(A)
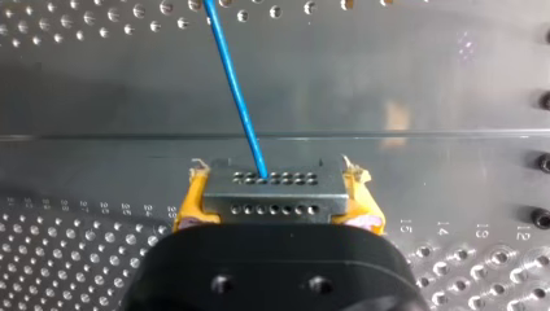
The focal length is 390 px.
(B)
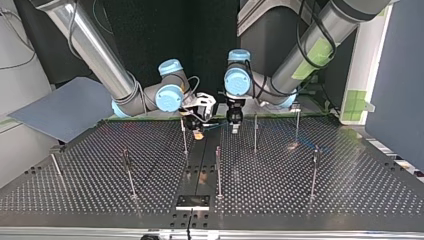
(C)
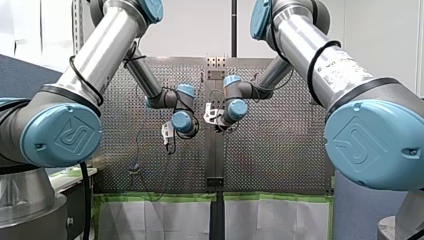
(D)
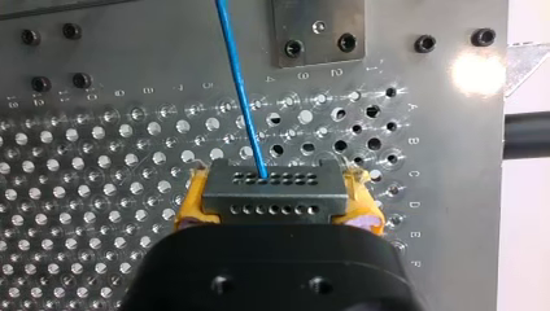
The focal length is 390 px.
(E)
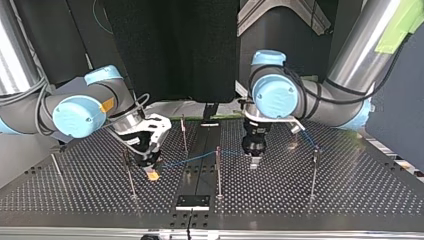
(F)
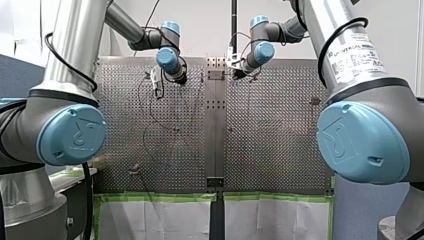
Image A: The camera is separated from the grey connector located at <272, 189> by 11.6 cm.
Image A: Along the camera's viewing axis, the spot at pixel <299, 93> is 22.8 cm out.
